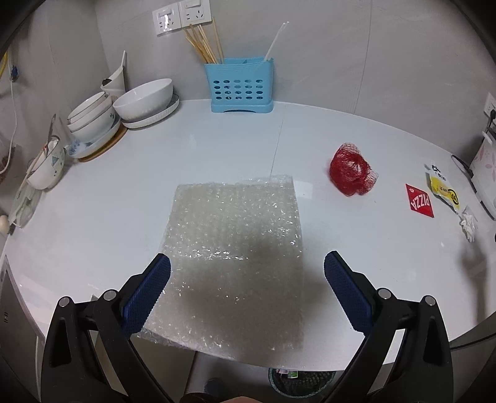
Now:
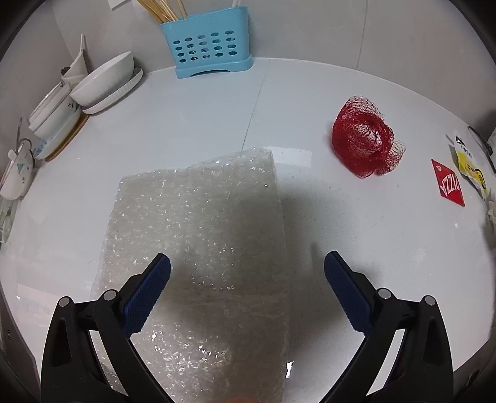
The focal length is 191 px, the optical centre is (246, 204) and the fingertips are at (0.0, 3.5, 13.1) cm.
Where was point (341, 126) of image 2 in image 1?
[336, 162]
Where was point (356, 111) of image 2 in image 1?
[346, 152]
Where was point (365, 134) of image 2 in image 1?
[351, 167]
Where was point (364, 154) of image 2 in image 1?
[349, 180]
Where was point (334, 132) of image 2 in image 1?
[331, 166]
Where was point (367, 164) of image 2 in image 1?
[351, 187]
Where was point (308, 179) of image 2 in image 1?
[310, 199]
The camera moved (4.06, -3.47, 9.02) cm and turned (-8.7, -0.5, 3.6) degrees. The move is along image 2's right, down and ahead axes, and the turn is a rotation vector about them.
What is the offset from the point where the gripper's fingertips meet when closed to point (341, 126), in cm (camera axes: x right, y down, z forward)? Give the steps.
In image 1: (336, 162)
Lens distortion: too large to triangulate
Estimated depth ~ 15.0 cm
Right of the camera ~ 8.7 cm
Down from the camera ~ -7.1 cm
From the fingertips = (right, down, depth) - fingertips = (8.7, -7.1, 15.0) - (0.0, 3.5, 13.1) = (8.7, -10.6, 1.9) cm
Between the fingers? no
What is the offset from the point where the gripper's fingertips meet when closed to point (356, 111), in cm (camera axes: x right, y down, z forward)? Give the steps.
In image 1: (346, 152)
Lens distortion: too large to triangulate
Estimated depth ~ 13.9 cm
Right of the camera ~ 10.0 cm
Down from the camera ~ -8.5 cm
From the fingertips = (right, down, depth) - fingertips = (10.0, -8.5, 13.9) - (0.0, 3.5, 13.1) = (10.0, -12.0, 0.8) cm
Between the fingers? no
